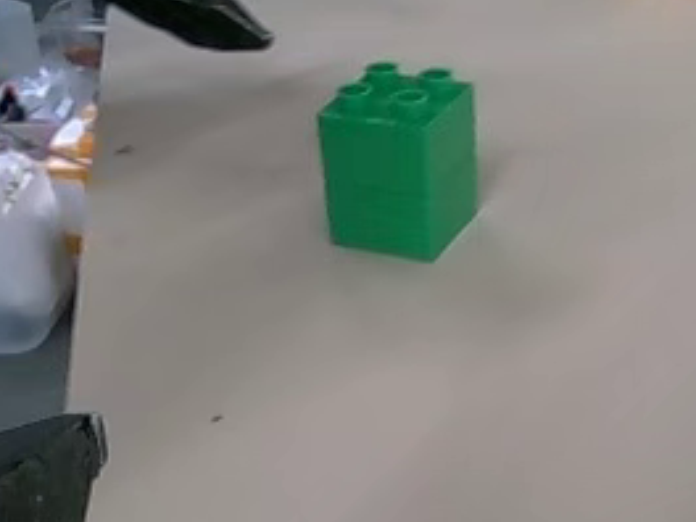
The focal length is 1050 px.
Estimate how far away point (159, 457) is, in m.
0.21
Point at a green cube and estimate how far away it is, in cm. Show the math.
Position in the image: (396, 133)
Edges: (398, 72), (398, 254)
Apparent span = 254 - 72 = 182 px
Actual span ~ 4.7 cm
Depth = focal length * actual span / apparent span = 1050 * 4.7 / 182 = 27.1 cm
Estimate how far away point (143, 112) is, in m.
0.36
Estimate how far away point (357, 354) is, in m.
0.24
